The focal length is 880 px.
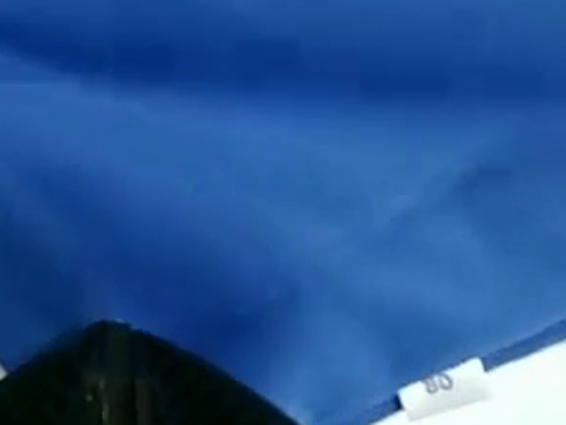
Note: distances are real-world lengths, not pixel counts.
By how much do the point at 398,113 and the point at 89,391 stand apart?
0.065 metres

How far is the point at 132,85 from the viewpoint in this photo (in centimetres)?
13.3

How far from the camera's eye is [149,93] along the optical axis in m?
0.134

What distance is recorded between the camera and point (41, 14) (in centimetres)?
12.5

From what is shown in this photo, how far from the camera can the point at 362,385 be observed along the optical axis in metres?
0.155

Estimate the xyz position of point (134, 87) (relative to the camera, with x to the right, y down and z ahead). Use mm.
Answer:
(-23, -19, 133)

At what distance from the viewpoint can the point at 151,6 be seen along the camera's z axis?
128 millimetres

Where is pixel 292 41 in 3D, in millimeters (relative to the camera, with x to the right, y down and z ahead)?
(1, -26, 135)

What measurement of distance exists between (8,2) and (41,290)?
45 mm

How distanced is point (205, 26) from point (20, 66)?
2.8 centimetres

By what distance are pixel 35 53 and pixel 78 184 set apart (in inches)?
0.82

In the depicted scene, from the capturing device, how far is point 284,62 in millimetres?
136

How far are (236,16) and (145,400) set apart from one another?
5.8 cm

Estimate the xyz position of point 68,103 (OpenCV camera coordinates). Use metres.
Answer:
(-0.032, -0.017, 0.130)

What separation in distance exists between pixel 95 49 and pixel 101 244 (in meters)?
0.030

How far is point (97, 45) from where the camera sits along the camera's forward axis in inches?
5.07

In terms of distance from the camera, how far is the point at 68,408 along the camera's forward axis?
0.357 ft

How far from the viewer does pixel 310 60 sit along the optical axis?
0.137 m
